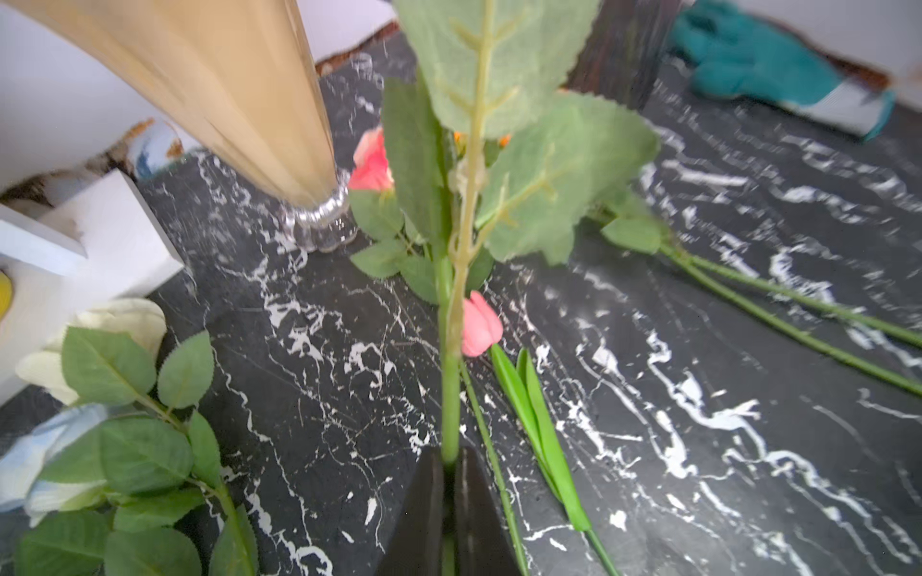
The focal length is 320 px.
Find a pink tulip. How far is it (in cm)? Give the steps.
Position in the image: (481, 334)
Edge pixels: (481, 353), (484, 299)
Size in pixels = √((484 - 481)² + (353 - 299)²) = 54 px
Real size ≈ 3.9 cm
Distance = focal length · real size / size in pixels = 320 · 3.9 / 54 = 23.1 cm
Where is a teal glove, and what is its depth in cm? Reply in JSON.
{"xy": [750, 58], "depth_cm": 34.2}
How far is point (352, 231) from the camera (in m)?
0.312
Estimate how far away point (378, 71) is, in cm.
40.6
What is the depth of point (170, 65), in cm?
15.0
